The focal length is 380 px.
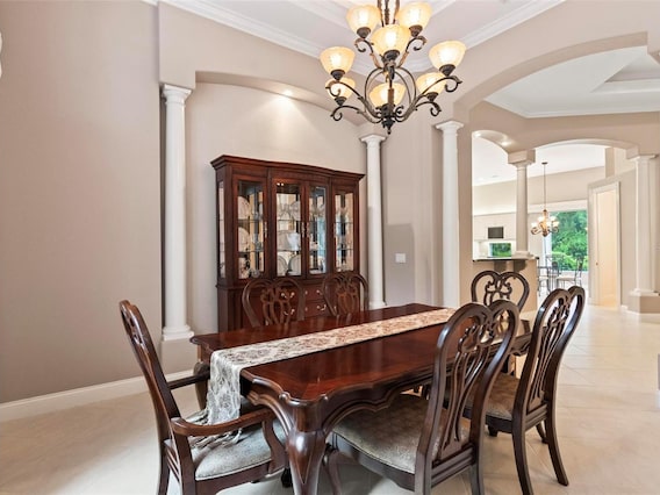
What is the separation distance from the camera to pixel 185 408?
281cm

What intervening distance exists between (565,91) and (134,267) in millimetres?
5818

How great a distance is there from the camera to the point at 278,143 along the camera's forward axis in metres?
4.15

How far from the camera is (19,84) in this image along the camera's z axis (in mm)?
2722

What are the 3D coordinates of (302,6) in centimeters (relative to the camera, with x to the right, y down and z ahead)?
(-25, -218, 345)

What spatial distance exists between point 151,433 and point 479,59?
14.4 ft

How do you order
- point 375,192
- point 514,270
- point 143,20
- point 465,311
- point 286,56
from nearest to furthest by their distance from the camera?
1. point 465,311
2. point 143,20
3. point 286,56
4. point 375,192
5. point 514,270

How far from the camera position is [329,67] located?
7.98 feet

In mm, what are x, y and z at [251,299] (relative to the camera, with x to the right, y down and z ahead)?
(-742, 488, 3591)

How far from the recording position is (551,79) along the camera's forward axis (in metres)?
4.94

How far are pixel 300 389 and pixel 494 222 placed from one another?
12.4m

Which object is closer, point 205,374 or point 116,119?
point 205,374

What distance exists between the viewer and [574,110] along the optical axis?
236 inches

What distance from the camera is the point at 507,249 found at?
12.4 metres

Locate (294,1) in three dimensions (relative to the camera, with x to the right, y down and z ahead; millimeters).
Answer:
(-317, -2185, 3385)

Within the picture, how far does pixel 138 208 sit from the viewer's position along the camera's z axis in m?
3.21

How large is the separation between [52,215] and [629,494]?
393 centimetres

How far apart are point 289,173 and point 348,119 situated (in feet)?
4.59

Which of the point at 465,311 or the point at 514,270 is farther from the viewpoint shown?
the point at 514,270

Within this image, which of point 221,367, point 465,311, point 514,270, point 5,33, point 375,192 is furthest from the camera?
point 514,270

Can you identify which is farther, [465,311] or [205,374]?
[205,374]

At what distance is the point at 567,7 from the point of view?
326cm

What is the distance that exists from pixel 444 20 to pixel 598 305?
677 centimetres
